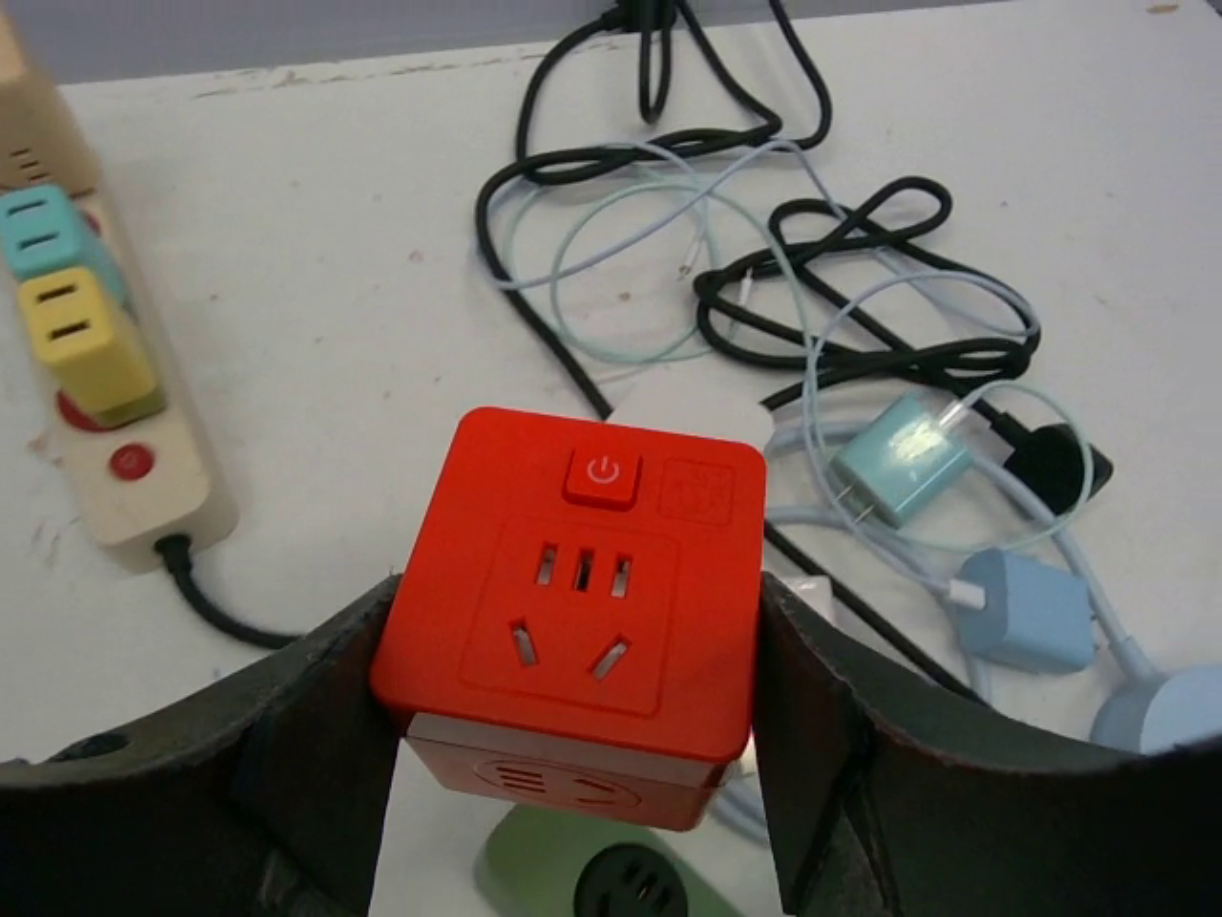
Query: Would an on-camera flash light the red cube socket less strongly than the green power strip?
Result: No
Query: To make 'the green power strip is ___ the camera than the red cube socket' false, which would you put in the blank, closer to or farther from?
Result: Closer to
